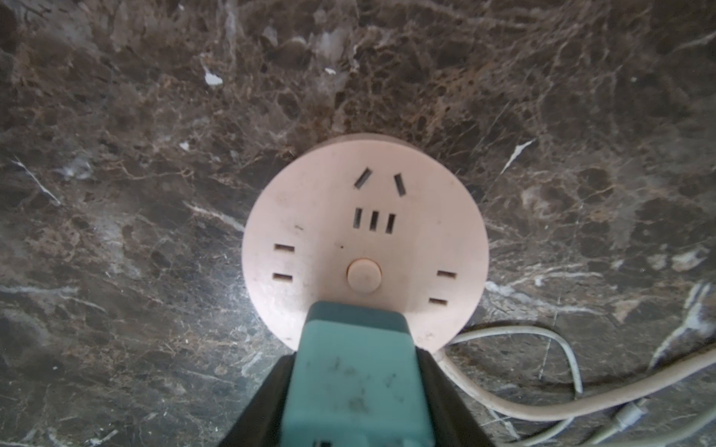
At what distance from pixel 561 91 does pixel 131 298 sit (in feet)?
0.782

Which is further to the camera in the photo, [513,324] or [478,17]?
[513,324]

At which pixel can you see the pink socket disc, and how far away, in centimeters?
[327, 239], 9.9 centimeters

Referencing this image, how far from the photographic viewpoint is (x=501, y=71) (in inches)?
4.12

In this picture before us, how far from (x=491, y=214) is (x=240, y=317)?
0.484ft

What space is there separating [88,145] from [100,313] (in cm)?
9.5

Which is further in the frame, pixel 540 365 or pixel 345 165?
pixel 540 365

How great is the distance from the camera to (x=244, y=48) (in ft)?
0.336

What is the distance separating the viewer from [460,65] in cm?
10.4

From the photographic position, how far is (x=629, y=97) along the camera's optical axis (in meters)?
0.107

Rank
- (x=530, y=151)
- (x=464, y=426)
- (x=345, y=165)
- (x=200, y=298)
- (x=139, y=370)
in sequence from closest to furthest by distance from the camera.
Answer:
(x=464, y=426), (x=345, y=165), (x=530, y=151), (x=200, y=298), (x=139, y=370)

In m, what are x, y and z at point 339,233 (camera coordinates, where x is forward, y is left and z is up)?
(0.098, 0.007, -0.004)

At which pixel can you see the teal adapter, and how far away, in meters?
(352, 372), 0.075 meters

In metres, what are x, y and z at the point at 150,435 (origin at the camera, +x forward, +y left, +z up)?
(0.188, 0.155, -0.147)

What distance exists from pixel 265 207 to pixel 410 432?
0.260ft

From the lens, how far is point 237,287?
0.468ft

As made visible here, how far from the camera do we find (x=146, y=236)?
0.132 m

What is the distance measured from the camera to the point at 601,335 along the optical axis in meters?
0.151

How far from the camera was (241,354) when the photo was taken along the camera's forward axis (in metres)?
0.160
